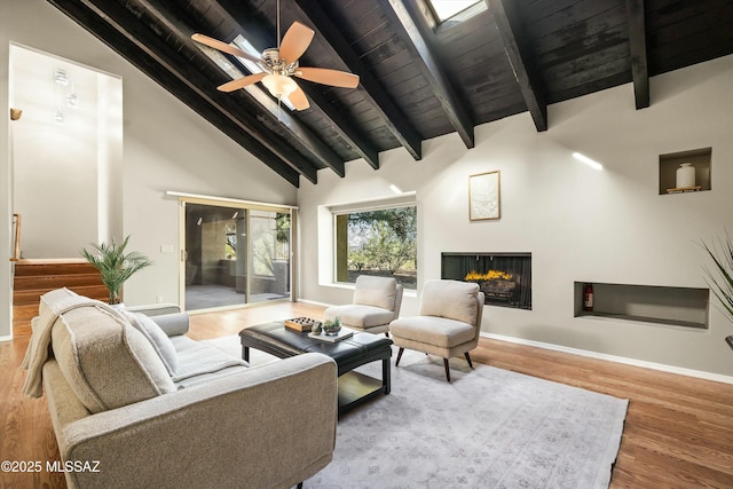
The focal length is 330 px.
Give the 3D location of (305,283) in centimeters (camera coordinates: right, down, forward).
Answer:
(-129, 82, 694)

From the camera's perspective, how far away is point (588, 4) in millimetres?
2783

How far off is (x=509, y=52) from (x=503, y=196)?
167cm

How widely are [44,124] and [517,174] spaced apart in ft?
27.2

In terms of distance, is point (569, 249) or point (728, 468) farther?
point (569, 249)

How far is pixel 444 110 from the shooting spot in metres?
3.89

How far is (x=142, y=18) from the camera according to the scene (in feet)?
13.6

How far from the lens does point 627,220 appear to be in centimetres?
333

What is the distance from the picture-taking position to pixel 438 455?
6.07ft

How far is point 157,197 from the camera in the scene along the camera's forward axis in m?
5.21

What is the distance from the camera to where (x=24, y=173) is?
19.9ft

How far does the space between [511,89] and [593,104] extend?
2.79ft

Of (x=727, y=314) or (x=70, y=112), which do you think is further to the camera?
(x=70, y=112)

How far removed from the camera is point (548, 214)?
383cm

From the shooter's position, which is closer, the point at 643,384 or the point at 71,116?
the point at 643,384

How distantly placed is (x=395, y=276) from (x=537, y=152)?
2.94m

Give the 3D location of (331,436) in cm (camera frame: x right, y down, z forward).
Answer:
(-16, 90, 155)

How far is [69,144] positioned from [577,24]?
8.43 m

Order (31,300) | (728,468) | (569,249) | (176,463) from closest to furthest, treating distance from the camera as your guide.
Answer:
(176,463) → (728,468) → (569,249) → (31,300)

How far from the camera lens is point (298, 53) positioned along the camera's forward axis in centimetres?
230

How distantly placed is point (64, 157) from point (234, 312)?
4.58 m

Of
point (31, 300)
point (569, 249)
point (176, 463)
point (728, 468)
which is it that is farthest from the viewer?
point (31, 300)

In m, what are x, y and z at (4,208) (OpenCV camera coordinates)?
(-4.25, -0.42, 3.88)
